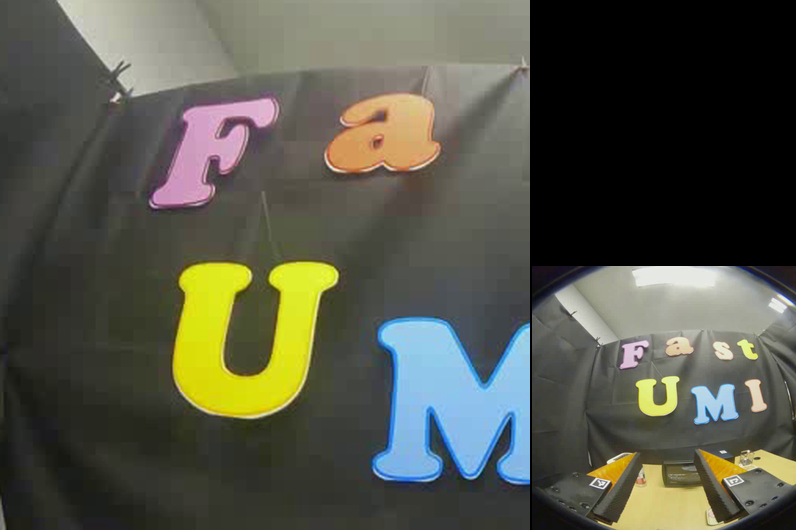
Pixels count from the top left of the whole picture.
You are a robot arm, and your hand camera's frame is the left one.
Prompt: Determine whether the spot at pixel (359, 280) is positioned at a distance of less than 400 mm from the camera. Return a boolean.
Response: False

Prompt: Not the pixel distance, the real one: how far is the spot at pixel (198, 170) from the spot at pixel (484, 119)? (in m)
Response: 0.650 m.

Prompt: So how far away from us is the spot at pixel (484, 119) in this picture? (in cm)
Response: 93.0 cm.

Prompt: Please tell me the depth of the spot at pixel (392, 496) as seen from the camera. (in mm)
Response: 700 mm.

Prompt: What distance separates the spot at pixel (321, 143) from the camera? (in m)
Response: 1.065 m.

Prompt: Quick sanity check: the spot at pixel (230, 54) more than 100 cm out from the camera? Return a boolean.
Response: True

